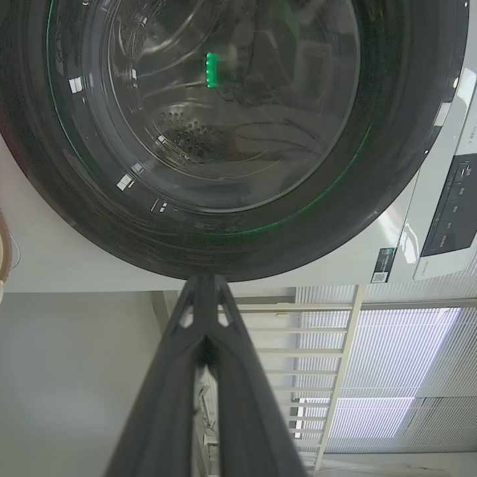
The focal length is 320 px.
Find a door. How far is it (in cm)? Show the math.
Pixel: (397, 152)
Opposite edges: (4, 141), (432, 141)
Size in the image = 432 - 4 = 428 px
Real size ~ 46.2 cm
Distance = focal length * real size / size in the image = 320 * 46.2 / 428 = 34.5 cm
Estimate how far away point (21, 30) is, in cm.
30.4
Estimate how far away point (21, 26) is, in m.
0.30
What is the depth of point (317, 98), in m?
0.37
